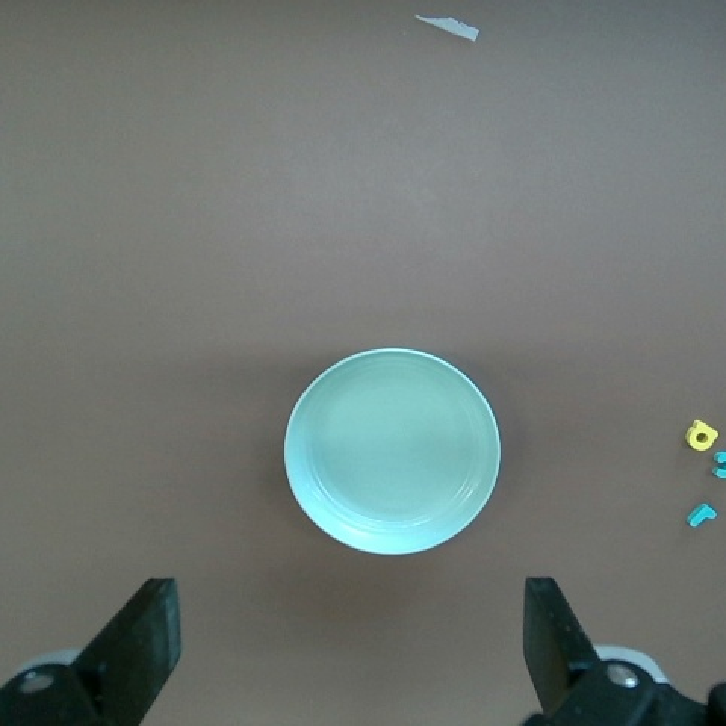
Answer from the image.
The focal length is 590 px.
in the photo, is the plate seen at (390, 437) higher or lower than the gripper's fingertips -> higher
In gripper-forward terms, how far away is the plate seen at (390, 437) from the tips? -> 391 millimetres
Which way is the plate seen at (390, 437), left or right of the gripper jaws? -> right
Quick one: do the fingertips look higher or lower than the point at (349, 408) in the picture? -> lower
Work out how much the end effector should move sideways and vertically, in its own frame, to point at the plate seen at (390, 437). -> right 10 millimetres, down 37 millimetres
